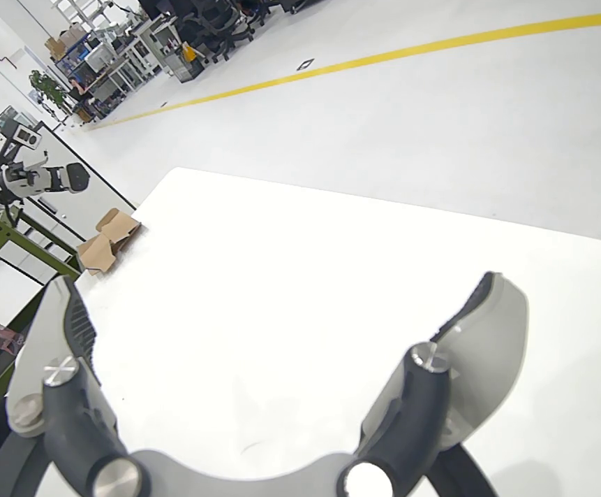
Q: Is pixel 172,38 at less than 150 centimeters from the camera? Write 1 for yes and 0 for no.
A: 0
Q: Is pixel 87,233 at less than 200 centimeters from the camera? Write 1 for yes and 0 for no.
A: 1
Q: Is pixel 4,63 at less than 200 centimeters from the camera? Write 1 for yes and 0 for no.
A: 0
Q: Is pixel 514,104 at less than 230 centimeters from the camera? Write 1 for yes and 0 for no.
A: 1
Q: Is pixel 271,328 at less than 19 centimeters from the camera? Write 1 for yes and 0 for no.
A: 0
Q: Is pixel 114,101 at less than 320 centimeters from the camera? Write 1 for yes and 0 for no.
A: 0
